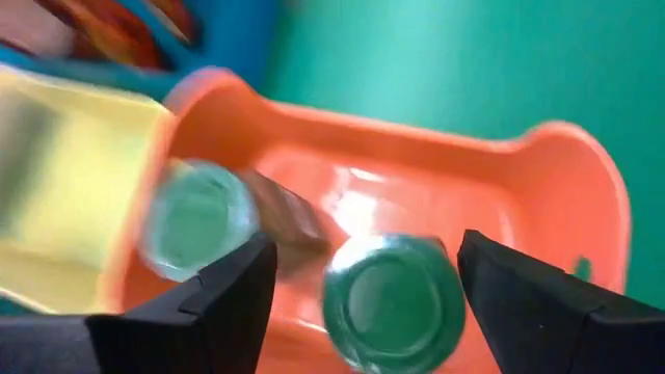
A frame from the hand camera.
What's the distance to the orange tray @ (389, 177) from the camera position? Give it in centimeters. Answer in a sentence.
Seen from the camera, the orange tray @ (389, 177) lies at a depth of 21.7 centimeters.
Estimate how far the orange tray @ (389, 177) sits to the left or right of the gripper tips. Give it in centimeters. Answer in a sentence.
The off-center distance of the orange tray @ (389, 177) from the gripper centerline is 2.4 centimeters to the right.
